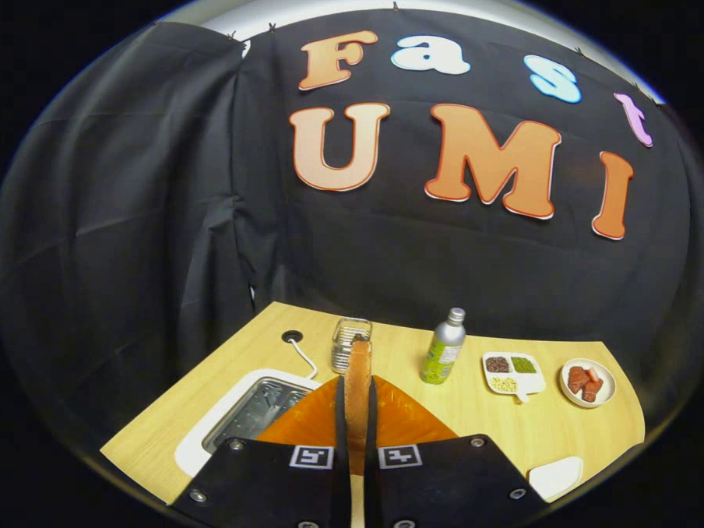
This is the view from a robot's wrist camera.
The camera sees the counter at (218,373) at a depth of 45 cm.
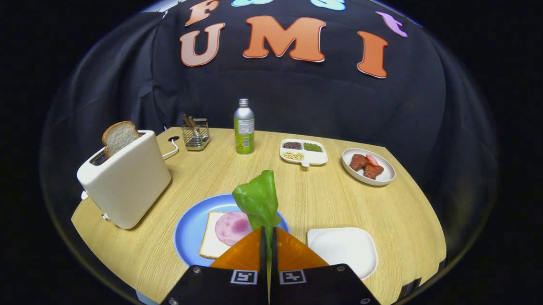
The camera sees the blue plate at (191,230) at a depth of 22 cm.
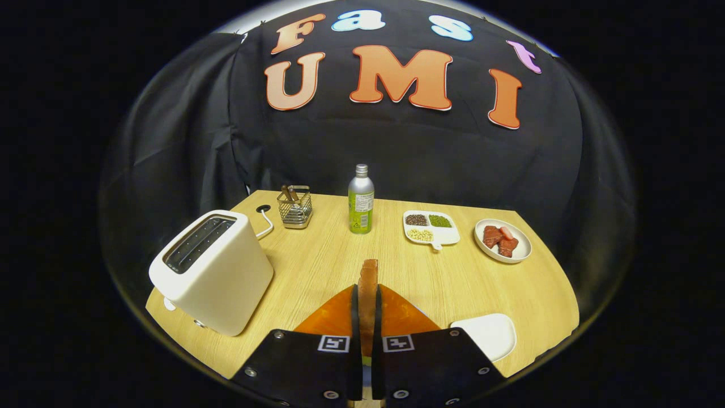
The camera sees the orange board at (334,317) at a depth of 9 cm.
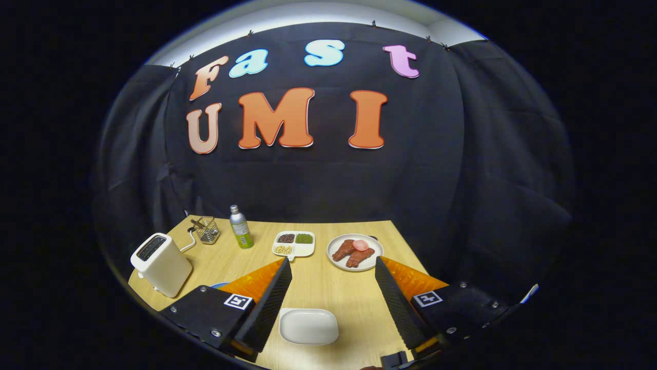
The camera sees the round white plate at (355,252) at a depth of 55 cm.
